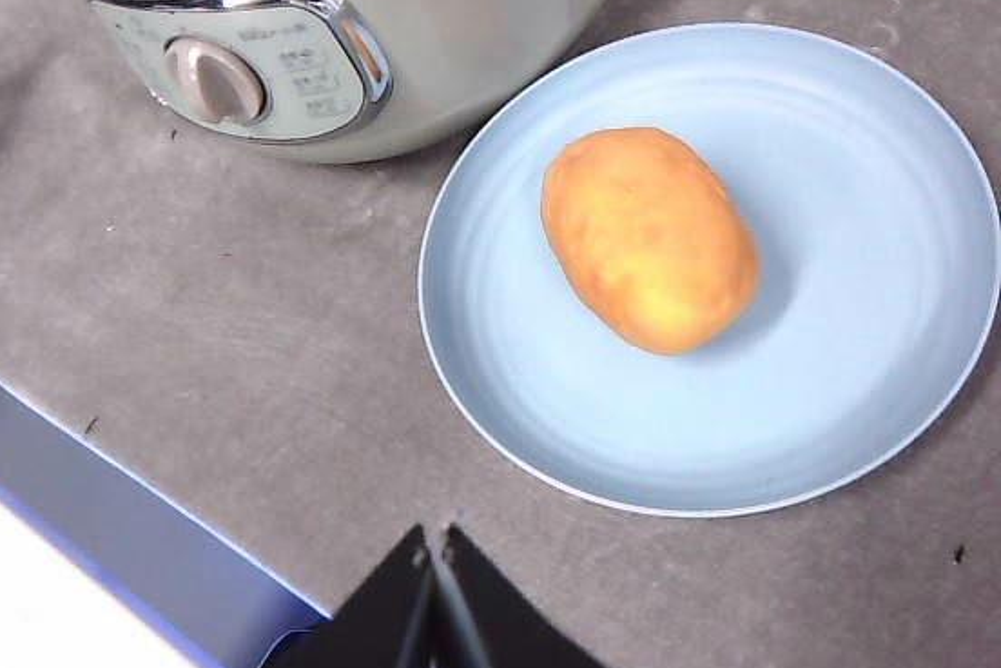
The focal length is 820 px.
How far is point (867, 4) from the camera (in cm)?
34.0
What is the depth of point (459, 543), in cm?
12.4
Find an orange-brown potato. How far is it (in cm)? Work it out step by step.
Position in the image: (650, 236)
Opposite edges: (590, 135), (708, 340)
Size in pixels = √((708 - 590)² + (340 - 135)²) = 237 px
True size ≈ 8.4 cm
Distance from the camera = focal length × true size / size in pixels = 820 × 8.4 / 237 = 29.1 cm
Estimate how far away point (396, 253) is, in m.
0.363
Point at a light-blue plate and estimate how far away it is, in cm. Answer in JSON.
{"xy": [856, 373], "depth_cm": 28.4}
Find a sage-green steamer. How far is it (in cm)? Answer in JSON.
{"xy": [330, 46], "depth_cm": 29.3}
